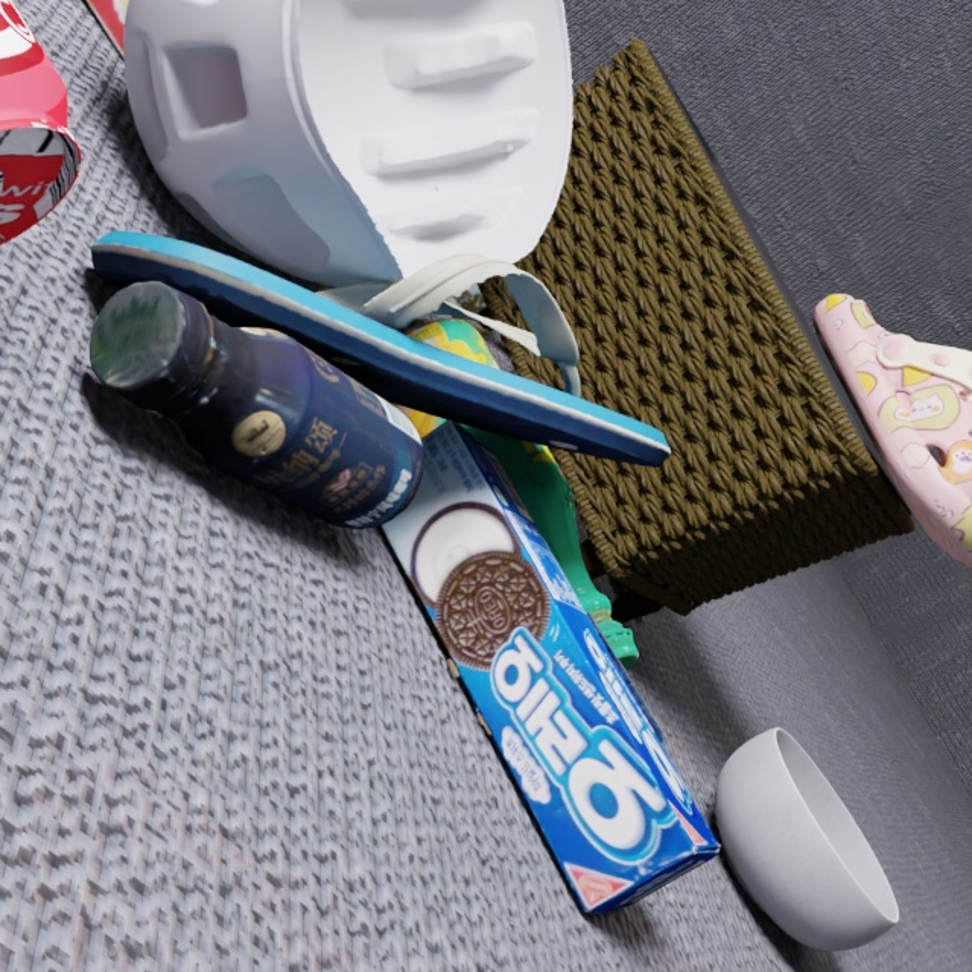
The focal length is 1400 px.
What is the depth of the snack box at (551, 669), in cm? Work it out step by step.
Edge pixels: (423, 439), (666, 884)
Real span ≈ 22.8 cm
Span in the image = √((666 - 423)² + (884 - 439)²) = 507 px
Distance from the camera = focal length · real span / span in the image = 1400 · 22.8 / 507 = 63.0 cm
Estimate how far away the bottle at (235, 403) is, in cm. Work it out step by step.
Edge pixels: (94, 321), (418, 483)
Real span ≈ 13.6 cm
Span in the image = √((418 - 94)² + (483 - 321)²) = 362 px
Distance from the camera = focal length · real span / span in the image = 1400 · 13.6 / 362 = 52.6 cm
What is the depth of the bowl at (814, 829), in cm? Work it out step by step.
Edge pixels: (738, 747), (869, 943)
Real span ≈ 14.0 cm
Span in the image = √((869 - 738)² + (943 - 747)²) = 236 px
Distance from the camera = focal length · real span / span in the image = 1400 · 14.0 / 236 = 83.1 cm
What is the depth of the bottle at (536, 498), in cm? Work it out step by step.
Edge pixels: (427, 320), (628, 665)
Real span ≈ 20.9 cm
Span in the image = √((628 - 427)² + (665 - 320)²) = 399 px
Distance from the camera = focal length · real span / span in the image = 1400 · 20.9 / 399 = 73.3 cm
